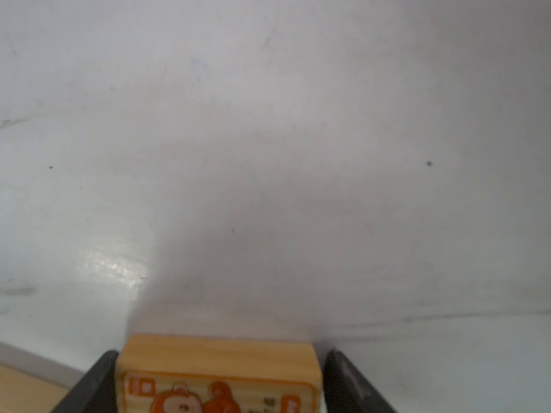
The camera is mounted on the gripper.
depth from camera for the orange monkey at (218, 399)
3.3 inches.
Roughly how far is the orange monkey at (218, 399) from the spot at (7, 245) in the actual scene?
3.2 inches.
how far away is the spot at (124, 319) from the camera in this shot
3.7 inches.
